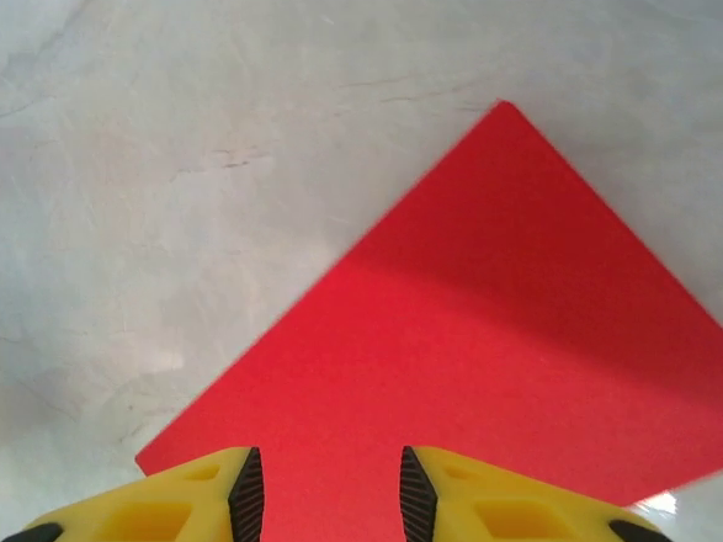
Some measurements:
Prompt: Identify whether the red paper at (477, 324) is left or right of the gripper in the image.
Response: right

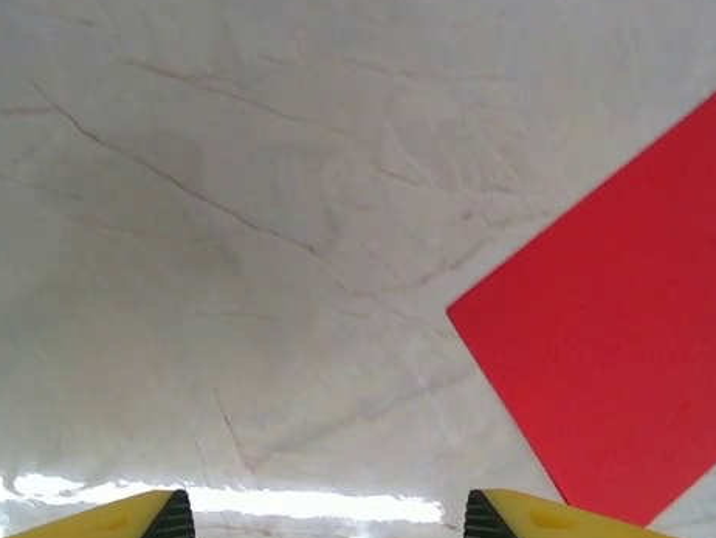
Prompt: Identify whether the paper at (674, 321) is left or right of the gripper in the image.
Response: right

